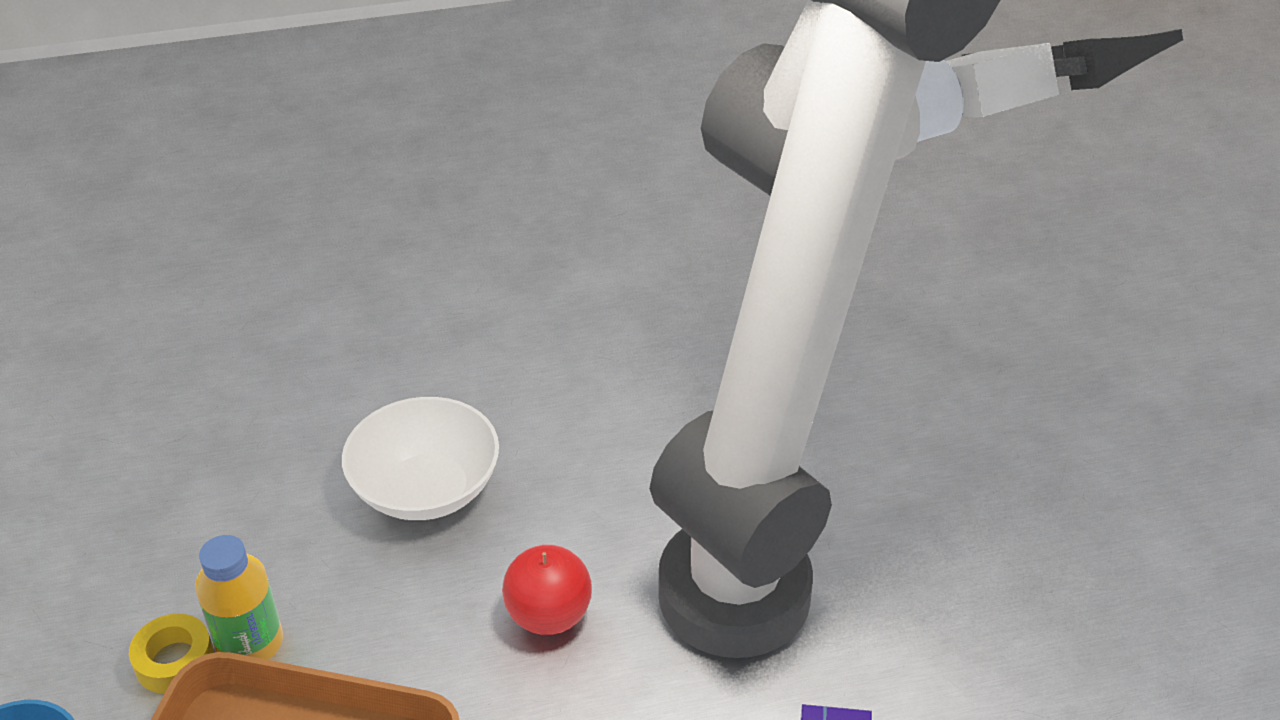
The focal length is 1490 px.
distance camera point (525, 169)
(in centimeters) 148.4 centimetres
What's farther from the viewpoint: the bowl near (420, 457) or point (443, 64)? point (443, 64)
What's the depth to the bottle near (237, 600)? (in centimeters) 100.4 centimetres
